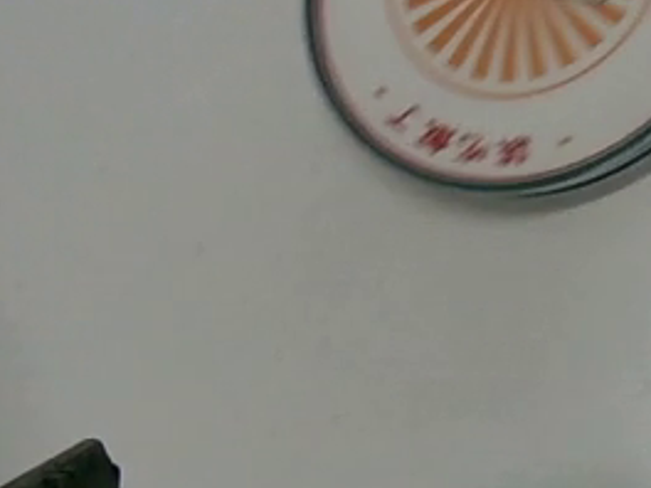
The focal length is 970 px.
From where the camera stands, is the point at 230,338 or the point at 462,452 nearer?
the point at 462,452

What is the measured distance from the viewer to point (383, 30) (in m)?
0.400

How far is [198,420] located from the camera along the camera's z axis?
428 mm

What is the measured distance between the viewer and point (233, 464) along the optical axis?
1.363ft

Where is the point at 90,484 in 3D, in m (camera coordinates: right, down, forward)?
(-0.033, 0.034, 0.137)

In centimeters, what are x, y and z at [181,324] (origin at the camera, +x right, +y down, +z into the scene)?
(-6.4, 3.6, 44.2)

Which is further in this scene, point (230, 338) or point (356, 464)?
point (230, 338)

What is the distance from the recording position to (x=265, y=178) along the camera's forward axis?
43.4cm

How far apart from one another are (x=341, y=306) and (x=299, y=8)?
13.7 cm

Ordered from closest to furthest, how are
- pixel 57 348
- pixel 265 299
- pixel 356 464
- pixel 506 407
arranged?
pixel 506 407
pixel 356 464
pixel 265 299
pixel 57 348

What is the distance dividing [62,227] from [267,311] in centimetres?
12.5

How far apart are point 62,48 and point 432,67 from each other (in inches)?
8.35

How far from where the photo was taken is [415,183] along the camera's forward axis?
1.310 ft

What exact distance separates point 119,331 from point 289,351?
9.1 cm

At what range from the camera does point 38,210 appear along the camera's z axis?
0.494 m

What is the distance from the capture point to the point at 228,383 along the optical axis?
1.390ft

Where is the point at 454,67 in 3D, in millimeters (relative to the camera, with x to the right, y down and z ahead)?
(51, -69, 383)

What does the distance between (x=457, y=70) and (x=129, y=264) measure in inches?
7.11

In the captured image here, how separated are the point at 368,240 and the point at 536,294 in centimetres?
7.6

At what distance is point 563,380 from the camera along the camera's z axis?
354 millimetres

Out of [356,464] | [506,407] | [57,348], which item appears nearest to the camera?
[506,407]

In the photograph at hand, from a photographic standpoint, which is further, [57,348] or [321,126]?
[57,348]

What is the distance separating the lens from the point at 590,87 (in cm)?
35.5
